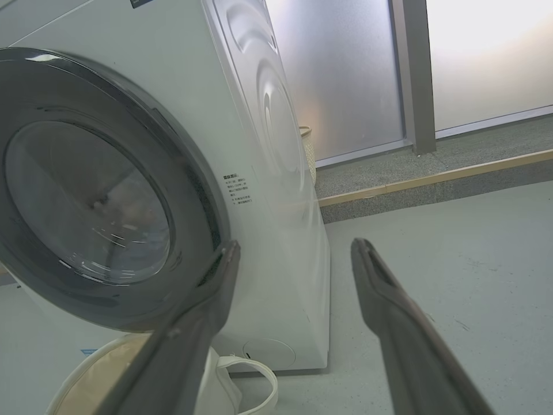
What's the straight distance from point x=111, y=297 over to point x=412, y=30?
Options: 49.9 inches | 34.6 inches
49.9 inches
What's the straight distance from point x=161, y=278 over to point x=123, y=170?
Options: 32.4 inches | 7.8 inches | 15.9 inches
7.8 inches
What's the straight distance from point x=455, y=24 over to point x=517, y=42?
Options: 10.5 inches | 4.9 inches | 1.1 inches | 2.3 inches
10.5 inches
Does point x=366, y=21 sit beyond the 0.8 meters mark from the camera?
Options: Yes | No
Yes
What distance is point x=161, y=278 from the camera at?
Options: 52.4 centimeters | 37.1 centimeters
52.4 centimeters
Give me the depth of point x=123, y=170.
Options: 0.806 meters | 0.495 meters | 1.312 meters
0.495 meters
